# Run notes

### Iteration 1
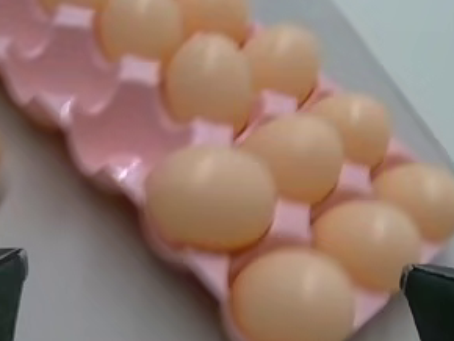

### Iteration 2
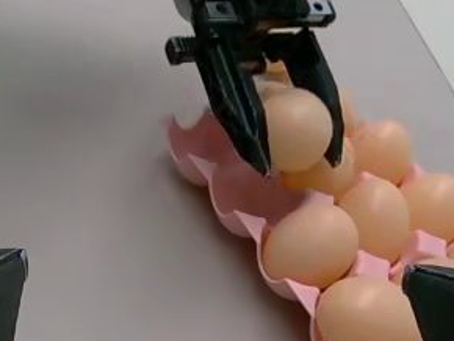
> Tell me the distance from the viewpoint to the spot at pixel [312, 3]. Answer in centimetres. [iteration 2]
34.7
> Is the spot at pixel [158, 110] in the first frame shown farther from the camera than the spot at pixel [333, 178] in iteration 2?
No.
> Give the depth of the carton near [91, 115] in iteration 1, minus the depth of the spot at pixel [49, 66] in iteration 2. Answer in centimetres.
-14.9
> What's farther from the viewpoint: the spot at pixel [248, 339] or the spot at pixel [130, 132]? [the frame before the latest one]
spot at pixel [130, 132]
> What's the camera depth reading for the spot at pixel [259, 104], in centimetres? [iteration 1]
28.3
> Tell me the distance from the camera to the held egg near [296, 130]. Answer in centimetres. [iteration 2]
30.7
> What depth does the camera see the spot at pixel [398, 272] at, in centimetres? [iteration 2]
31.9
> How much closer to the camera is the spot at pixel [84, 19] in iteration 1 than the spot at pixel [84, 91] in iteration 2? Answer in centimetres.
11.1
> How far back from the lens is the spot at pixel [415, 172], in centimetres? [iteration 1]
27.4
